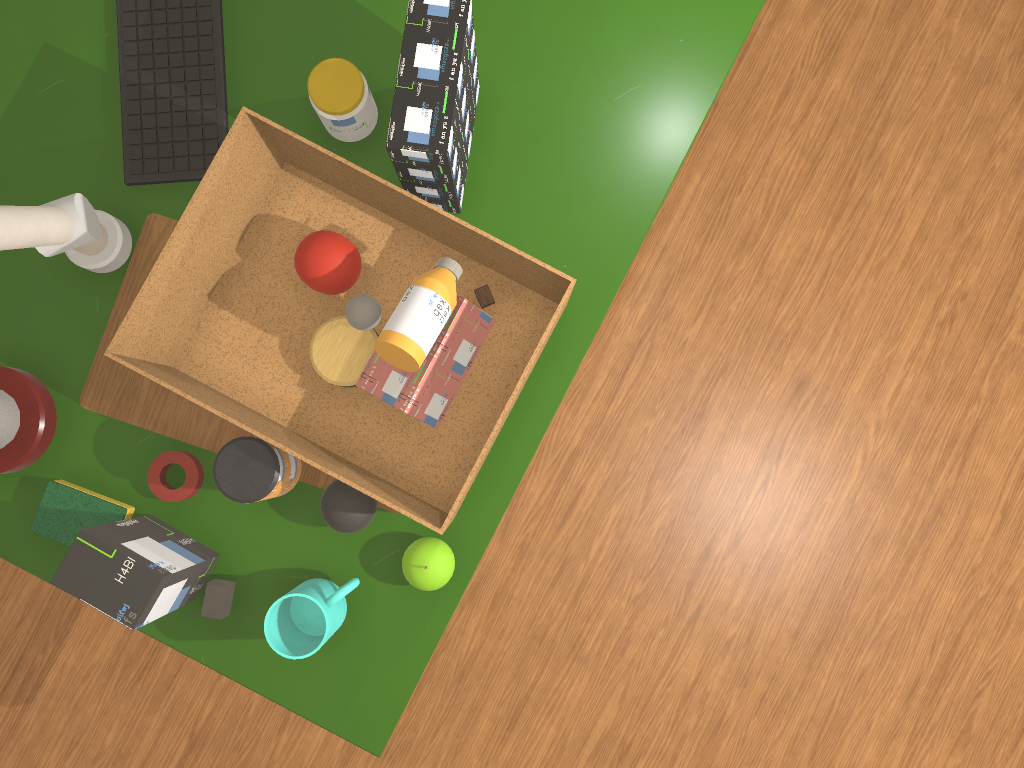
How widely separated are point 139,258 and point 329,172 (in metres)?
0.278

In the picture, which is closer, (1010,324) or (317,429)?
(317,429)

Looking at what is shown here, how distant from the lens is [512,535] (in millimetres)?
1719

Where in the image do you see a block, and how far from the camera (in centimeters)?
(218,599), 102.7 centimeters

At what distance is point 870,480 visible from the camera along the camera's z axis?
5.664ft

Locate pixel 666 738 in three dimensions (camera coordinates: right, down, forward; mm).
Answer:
(300, 689, 1694)

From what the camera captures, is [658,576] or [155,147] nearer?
[155,147]

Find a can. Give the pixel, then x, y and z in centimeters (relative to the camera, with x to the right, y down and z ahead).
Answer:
(254, 470), at (-28.4, 9.5, 96.0)

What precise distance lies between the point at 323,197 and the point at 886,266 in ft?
3.915

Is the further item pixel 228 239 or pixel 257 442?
pixel 228 239

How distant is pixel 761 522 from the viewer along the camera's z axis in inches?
67.75

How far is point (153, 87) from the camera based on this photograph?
3.562 ft

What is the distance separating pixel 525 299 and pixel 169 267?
41.2cm

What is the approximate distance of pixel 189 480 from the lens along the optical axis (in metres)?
1.052

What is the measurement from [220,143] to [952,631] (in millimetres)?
1584

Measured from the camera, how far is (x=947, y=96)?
1.778 m

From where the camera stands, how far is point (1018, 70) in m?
1.781

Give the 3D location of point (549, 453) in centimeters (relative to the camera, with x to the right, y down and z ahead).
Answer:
(7.5, 13.8, 173.0)

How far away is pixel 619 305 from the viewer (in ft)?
5.739
